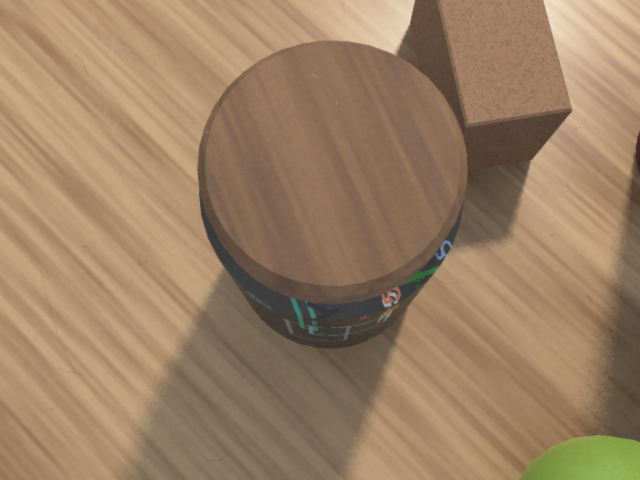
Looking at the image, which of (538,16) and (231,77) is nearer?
(538,16)

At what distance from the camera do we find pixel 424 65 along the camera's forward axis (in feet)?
0.89

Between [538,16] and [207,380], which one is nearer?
[538,16]

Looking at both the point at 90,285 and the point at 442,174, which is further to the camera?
the point at 90,285

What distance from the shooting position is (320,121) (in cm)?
16.2

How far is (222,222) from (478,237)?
0.13 metres

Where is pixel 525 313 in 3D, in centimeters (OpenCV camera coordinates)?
(7.3, 2.6, 25.8)

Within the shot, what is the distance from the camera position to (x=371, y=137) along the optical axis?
0.527ft

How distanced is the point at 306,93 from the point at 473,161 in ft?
0.37

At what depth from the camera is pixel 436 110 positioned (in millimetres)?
162

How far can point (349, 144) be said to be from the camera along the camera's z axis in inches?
6.31

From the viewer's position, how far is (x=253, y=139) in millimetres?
161

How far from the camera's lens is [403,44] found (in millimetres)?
283

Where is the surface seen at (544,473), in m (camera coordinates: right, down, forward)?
(0.065, 0.068, 0.210)

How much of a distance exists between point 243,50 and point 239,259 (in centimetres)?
14.9

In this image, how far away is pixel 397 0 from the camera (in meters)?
0.29
